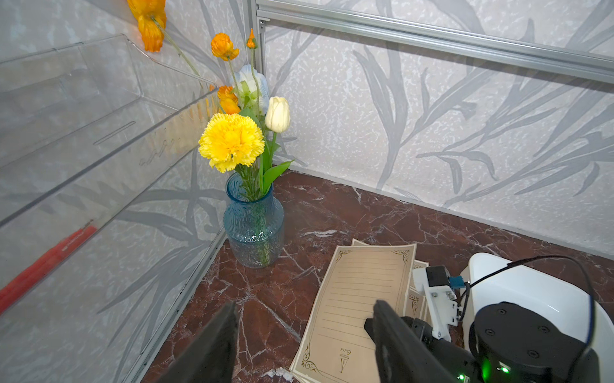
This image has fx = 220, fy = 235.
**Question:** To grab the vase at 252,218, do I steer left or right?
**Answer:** left

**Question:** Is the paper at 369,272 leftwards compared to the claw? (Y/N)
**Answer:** N

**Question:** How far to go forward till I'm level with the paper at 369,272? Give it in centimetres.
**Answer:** ~30.1 centimetres

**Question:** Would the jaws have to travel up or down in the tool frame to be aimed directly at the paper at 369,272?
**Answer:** down

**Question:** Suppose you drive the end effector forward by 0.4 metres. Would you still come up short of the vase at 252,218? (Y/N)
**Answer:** N

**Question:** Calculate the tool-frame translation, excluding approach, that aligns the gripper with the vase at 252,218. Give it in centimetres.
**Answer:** 9.4 centimetres to the left / 12.8 centimetres down

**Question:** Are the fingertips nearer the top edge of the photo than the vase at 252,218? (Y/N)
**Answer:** N

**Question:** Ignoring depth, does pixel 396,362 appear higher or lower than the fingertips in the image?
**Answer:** lower

